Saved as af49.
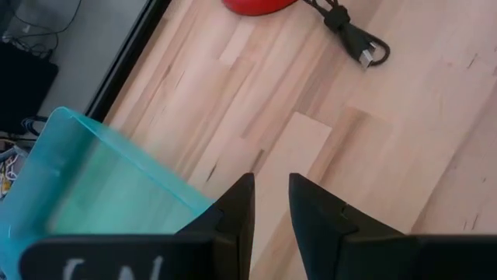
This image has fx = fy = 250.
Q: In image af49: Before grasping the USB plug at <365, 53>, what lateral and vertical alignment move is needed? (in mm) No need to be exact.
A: right by 95, up by 54
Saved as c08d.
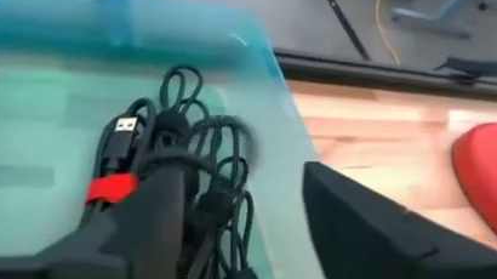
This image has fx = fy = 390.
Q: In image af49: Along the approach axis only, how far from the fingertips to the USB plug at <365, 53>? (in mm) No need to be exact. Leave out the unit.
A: 146
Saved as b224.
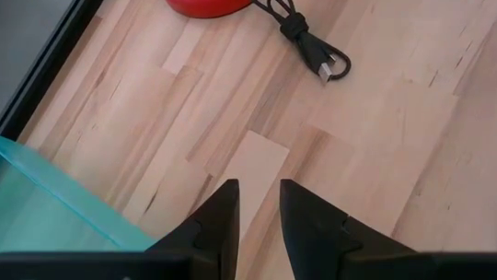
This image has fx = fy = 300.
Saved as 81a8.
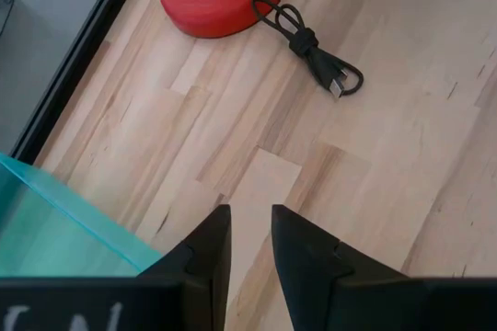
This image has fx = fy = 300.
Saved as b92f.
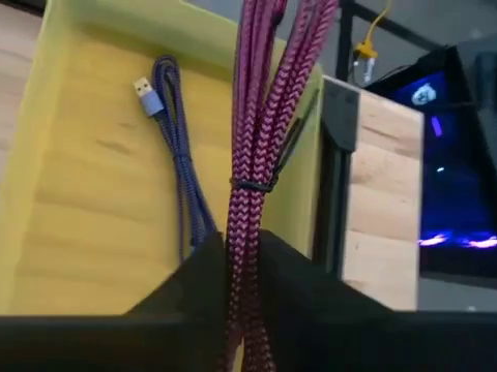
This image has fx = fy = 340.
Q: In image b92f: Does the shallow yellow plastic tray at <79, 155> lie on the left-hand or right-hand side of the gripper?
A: left
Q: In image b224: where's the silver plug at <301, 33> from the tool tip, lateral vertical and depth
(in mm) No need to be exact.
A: right by 48, up by 56, forward by 180
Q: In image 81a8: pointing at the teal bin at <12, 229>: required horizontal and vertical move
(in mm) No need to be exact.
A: left by 262, down by 130
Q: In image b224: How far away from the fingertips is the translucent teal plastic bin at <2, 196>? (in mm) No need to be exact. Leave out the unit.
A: 353
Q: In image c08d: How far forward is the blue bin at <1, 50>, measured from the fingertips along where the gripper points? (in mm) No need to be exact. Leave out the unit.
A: 164
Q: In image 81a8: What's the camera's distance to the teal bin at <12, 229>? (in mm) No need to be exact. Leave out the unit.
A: 346
